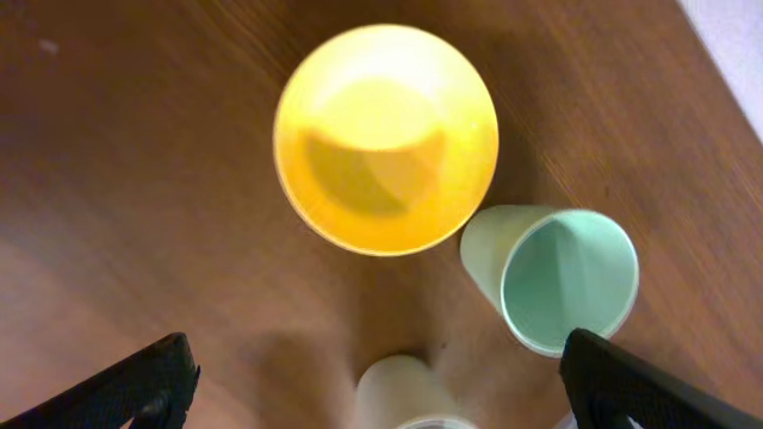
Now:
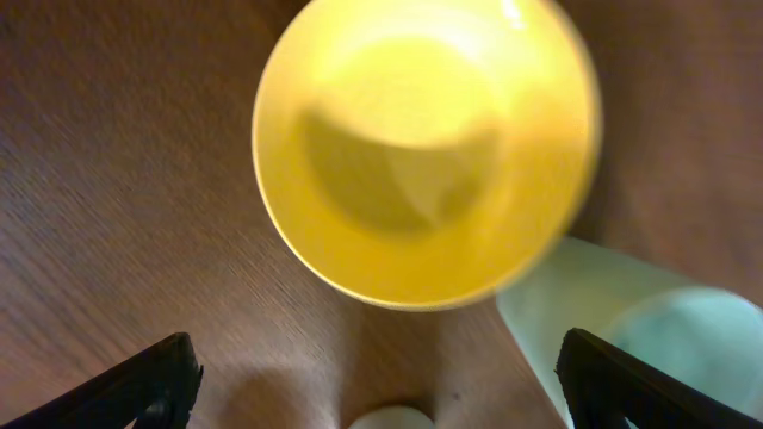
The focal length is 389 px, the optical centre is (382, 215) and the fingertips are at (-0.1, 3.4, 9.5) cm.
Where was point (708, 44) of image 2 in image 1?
[586, 58]
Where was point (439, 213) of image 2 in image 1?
[406, 195]
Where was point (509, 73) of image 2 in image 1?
[446, 93]
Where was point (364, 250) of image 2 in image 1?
[356, 227]
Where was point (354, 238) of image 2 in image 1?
[348, 220]
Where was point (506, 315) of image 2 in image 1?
[470, 269]
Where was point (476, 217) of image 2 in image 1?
[435, 195]
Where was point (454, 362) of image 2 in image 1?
[438, 316]
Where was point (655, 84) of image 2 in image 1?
[553, 88]
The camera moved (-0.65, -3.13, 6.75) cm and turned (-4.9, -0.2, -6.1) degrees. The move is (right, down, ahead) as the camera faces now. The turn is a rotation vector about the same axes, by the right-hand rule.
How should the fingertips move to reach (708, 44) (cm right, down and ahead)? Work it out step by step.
Match in image 1: (586, 58)
Lens distortion: small
Corrected for the turn = (586, 58) rotated by (4.9, 0.2, 6.1) degrees = (613, 42)
Shift in x = 613 - 708 = -95 px
Pixels from centre = 613 - 382 = 231 px
Depth = (focal length × move right - pixels from centre × move ahead) / shift = (389 × (-0.65) - 231 × 6.75) / (-95) = (-252.85 - 1559.25) / (-95) = -1812.1 / (-95) = 19.1 cm
Right of the camera ≈ 16.3 cm
Down from the camera ≈ -8.5 cm
From the fingertips = (right, down, depth) - fingertips = (16.3, -8.5, 19.1) - (-0.1, 3.4, 9.5) = (16.4, -11.9, 9.6) cm
Is that point where the fingertips would close? no
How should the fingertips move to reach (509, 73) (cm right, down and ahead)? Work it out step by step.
Match in image 1: (446, 93)
Lens distortion: small
Corrected for the turn = (446, 93) rotated by (4.9, 0.2, 6.1) degrees = (464, 63)
Shift in x = 464 - 509 = -45 px
Pixels from centre = 464 - 382 = 82 px
Depth = (focal length × move right - pixels from centre × move ahead) / shift = (389 × (-0.65) - 82 × 6.75) / (-45) = (-252.85 - 553.5) / (-45) = -806.35 / (-45) = 17.9 cm
Right of the camera = (x - centre x) × depth / focal length = (509 - 382) × 17.9 / 389 = 5.8 cm
Down from the camera = (y - centre y) × depth / focal length = (73 - 215) × 17.9 / 389 = -6.5 cm
From the fingertips = (right, down, depth) - fingertips = (5.8, -6.5, 17.9) - (-0.1, 3.4, 9.5) = (5.9, -9.9, 8.4) cm
Is that point where the fingertips would close? no
